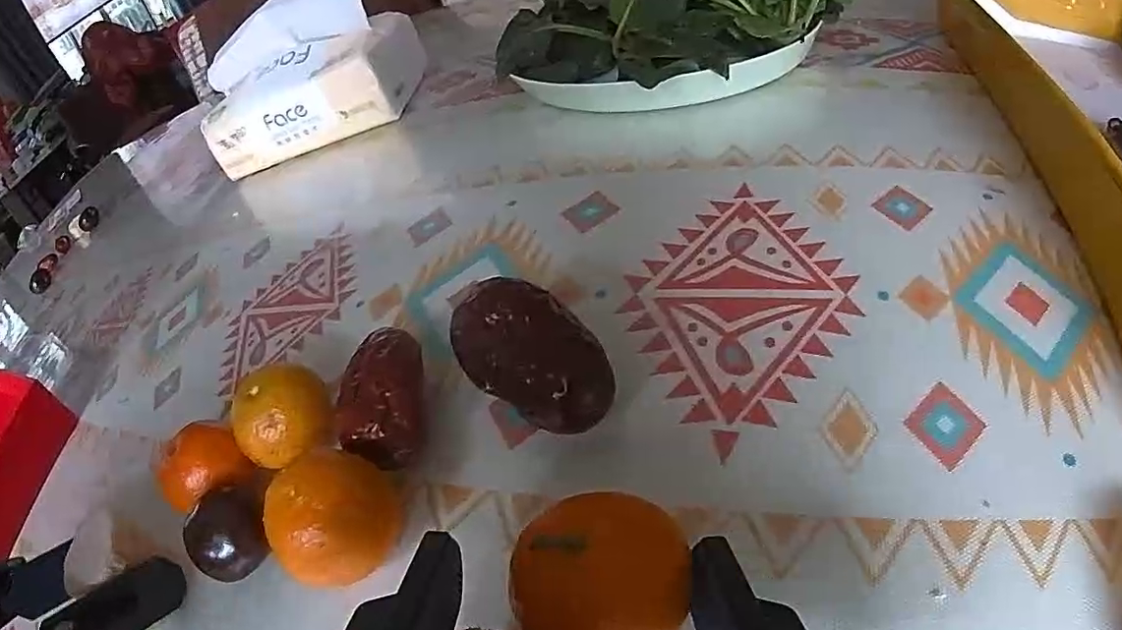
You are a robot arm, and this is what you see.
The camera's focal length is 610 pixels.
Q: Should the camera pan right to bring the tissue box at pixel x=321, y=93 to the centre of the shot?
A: No.
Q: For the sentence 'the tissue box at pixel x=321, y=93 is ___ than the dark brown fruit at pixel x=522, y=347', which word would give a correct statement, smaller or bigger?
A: Bigger.
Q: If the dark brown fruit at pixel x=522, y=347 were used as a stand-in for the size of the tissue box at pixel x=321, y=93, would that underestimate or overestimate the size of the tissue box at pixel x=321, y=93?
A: Underestimate.
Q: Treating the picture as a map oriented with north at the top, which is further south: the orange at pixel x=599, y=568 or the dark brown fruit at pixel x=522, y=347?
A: The orange.
